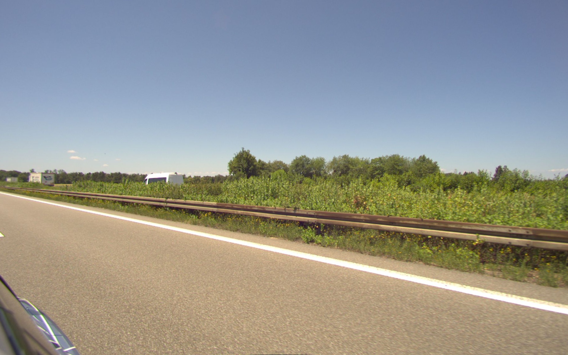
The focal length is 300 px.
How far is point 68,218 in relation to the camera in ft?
39.9

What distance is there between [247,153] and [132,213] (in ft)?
172

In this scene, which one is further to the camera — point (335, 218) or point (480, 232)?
point (335, 218)

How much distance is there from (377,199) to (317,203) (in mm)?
1675

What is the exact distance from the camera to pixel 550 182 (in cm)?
2570

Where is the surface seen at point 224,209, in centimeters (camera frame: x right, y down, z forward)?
(-180, 103, 962)

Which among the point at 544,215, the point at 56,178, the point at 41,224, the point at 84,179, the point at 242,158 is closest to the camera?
the point at 544,215

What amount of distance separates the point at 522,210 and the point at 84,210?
17.6m

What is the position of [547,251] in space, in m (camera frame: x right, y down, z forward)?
(4.22, 1.16, 4.65)

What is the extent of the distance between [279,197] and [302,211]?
110 inches

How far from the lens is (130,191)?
58.2 feet

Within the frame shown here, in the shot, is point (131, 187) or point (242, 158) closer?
point (131, 187)

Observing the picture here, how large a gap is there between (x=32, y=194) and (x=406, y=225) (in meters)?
36.5

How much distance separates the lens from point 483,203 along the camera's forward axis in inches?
246

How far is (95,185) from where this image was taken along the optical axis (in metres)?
22.0

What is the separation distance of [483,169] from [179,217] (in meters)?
29.8

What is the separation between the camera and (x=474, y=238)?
16.3 feet

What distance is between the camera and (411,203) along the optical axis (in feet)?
22.7

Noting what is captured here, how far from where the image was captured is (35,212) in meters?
14.4

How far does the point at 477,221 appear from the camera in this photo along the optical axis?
16.8 feet

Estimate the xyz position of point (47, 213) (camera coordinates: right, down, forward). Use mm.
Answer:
(-11135, 1710, 14165)

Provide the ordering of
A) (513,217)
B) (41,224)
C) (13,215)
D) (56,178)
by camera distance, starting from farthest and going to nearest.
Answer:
(56,178) → (13,215) → (41,224) → (513,217)

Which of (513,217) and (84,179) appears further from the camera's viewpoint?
(84,179)
